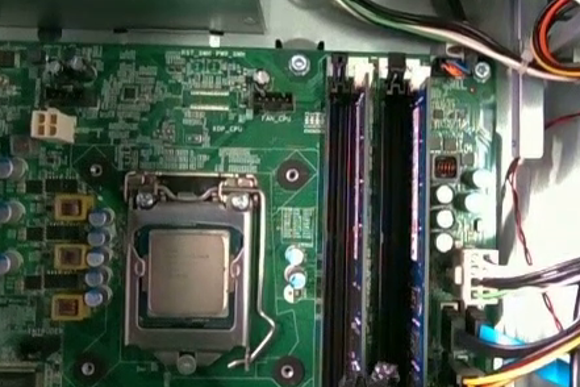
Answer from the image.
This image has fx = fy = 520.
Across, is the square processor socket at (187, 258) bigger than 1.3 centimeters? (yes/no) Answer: yes
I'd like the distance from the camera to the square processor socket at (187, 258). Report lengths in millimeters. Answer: Close to 193 millimeters.
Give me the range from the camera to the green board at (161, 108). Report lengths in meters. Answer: That's 0.201 meters.
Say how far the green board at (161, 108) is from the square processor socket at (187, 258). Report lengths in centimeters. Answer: roughly 5.9 centimeters
